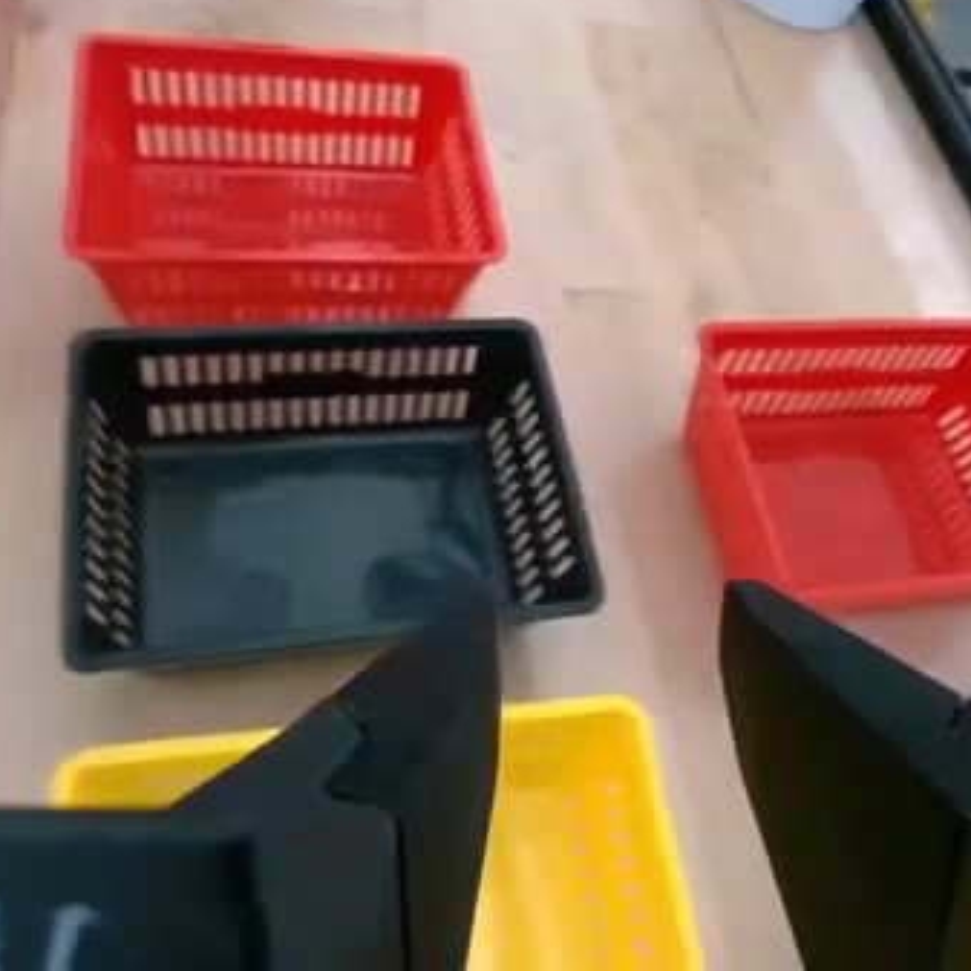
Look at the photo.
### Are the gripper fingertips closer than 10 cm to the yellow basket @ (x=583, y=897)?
no

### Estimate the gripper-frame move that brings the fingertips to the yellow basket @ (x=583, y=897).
0.8 cm right, then 16.4 cm down, then 11.7 cm forward

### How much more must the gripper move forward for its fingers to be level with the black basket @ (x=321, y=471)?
22.1 cm

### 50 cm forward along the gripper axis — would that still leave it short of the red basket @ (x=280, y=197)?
no

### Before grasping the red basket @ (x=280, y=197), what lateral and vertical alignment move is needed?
11.5 cm left, then 2.0 cm up

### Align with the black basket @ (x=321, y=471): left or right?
left

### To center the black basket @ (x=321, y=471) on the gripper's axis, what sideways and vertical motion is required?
8.3 cm left, then 6.8 cm down

